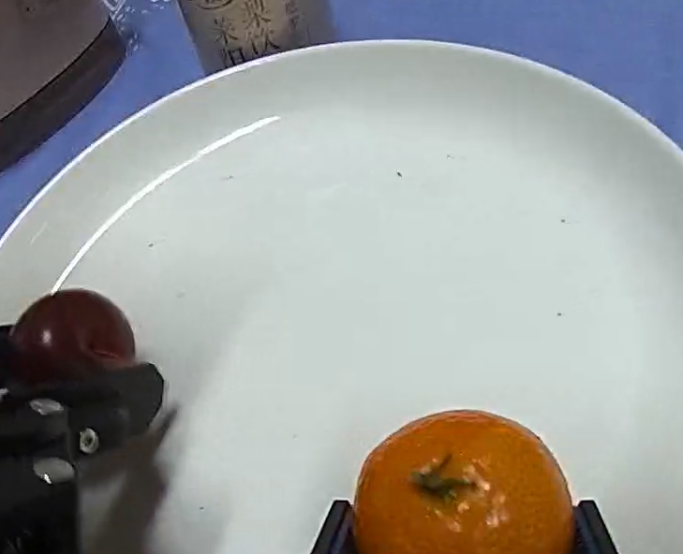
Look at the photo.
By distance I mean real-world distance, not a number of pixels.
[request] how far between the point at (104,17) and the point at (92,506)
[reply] 30.9cm
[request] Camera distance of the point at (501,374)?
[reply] 14.9cm
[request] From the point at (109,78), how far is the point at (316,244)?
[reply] 23.8cm
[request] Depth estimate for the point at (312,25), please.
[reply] 23.7cm
